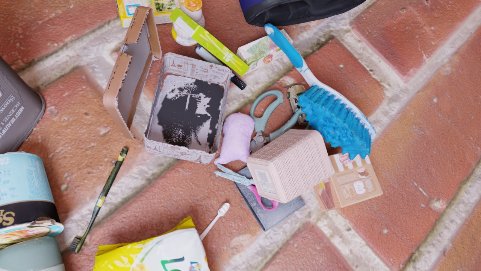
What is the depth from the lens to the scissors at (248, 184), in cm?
63.2
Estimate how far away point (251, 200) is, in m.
0.639
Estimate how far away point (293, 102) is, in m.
0.700
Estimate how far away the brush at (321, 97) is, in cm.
65.3
